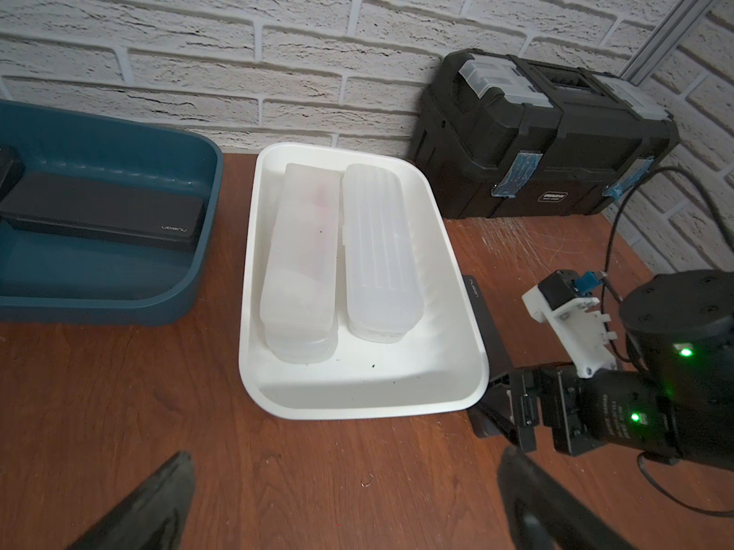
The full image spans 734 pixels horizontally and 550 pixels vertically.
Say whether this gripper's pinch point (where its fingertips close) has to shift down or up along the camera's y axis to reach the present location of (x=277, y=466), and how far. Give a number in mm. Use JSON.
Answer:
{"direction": "down", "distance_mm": 120}

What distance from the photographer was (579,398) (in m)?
0.278

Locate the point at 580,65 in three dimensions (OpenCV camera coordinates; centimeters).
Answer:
(40.0, -36.9, 61.8)

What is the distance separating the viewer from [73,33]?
1.204ft

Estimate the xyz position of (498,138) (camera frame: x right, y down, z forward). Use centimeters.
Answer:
(17.4, -16.9, 42.7)

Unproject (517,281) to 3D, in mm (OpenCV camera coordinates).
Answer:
(236, 10, 506)

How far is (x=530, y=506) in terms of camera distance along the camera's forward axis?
0.080m

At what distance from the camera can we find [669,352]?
0.642ft

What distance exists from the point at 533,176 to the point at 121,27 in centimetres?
59.3

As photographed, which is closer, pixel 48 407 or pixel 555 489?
pixel 555 489

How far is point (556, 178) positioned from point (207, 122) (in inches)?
22.31

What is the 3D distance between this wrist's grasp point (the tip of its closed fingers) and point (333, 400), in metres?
0.233

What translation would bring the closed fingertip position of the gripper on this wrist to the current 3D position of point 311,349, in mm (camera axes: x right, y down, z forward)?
(-52, 19, 217)

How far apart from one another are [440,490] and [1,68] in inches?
27.50

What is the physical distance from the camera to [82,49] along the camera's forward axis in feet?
1.249

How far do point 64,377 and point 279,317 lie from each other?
0.223m

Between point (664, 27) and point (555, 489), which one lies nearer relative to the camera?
point (555, 489)

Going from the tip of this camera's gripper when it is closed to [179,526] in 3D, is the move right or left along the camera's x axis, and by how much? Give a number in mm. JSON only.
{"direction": "left", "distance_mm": 46}

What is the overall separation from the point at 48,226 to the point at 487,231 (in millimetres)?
607

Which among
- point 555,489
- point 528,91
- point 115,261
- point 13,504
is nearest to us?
point 555,489

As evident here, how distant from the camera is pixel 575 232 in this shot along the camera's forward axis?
0.626 meters

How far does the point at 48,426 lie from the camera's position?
0.258 metres

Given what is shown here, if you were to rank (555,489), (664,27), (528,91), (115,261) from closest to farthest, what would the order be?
(555,489) → (115,261) → (528,91) → (664,27)

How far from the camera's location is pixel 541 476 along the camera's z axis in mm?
80

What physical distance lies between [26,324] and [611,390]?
21.45 inches

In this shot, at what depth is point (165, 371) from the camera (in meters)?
0.307

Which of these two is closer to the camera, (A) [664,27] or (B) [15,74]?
(B) [15,74]
